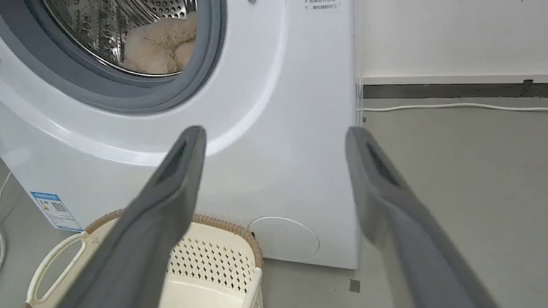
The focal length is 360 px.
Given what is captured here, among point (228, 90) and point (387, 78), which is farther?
point (387, 78)

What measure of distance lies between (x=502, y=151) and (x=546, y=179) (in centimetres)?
9.8

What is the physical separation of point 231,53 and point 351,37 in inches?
5.43

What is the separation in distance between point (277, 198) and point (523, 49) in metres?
0.709

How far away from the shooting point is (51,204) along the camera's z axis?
67.2cm

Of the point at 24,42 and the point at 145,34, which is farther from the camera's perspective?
the point at 145,34

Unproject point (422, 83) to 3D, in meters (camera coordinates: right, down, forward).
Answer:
(0.382, -0.184, 0.908)

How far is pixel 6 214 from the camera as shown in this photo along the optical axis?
83.9 cm

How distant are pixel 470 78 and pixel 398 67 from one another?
17.3 cm

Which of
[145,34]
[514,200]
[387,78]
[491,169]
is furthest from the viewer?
[387,78]

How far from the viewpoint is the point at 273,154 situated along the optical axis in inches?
17.78

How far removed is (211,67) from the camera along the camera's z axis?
1.356 feet

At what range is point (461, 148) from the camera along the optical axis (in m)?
0.792

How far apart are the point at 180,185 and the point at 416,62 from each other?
0.913 m

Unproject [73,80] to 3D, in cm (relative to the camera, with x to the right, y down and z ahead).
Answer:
(-28.8, -10.5, 49.0)

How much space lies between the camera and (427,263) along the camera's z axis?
7.3 centimetres

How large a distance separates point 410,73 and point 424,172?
286mm

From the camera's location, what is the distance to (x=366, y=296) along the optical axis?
585 millimetres

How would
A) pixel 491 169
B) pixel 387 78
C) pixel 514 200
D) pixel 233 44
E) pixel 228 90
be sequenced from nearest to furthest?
pixel 233 44, pixel 228 90, pixel 514 200, pixel 491 169, pixel 387 78

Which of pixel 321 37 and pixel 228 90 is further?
pixel 228 90

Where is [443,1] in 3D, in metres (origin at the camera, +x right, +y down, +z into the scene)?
(0.381, -0.344, 0.769)

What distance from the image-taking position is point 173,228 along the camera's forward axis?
0.085 m

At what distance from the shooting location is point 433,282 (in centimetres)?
7.0
